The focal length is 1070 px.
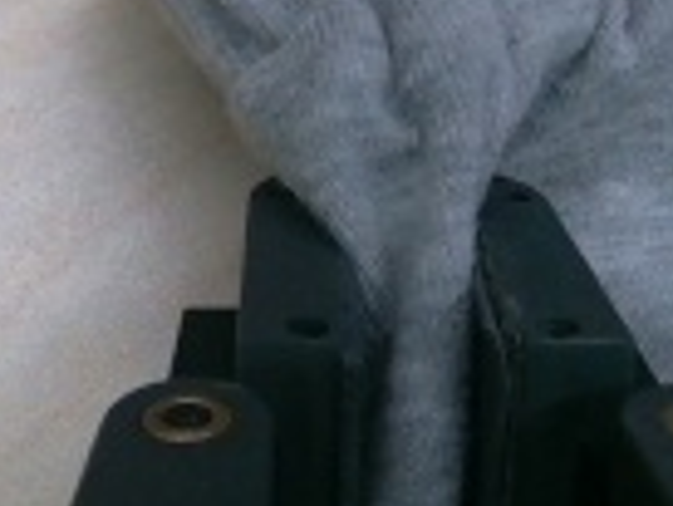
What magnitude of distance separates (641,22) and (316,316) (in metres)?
0.056

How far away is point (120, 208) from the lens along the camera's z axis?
122mm

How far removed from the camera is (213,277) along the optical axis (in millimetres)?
121

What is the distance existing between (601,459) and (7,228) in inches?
2.88

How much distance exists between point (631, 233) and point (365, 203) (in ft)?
0.108

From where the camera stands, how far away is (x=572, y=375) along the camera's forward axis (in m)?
0.078

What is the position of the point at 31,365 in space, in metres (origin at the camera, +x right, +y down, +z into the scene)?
(-0.033, 0.012, 0.115)

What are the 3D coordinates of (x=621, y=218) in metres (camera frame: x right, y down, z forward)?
(0.029, -0.004, 0.111)

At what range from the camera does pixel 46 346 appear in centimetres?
11.6

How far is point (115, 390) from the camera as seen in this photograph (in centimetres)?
11.5

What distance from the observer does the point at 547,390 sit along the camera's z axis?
7.8cm

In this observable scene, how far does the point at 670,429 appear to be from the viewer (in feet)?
0.235

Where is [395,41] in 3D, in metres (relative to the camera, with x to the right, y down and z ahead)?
(0.005, -0.019, 0.094)

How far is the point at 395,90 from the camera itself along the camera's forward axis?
3.72 inches

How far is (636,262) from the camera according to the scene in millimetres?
108
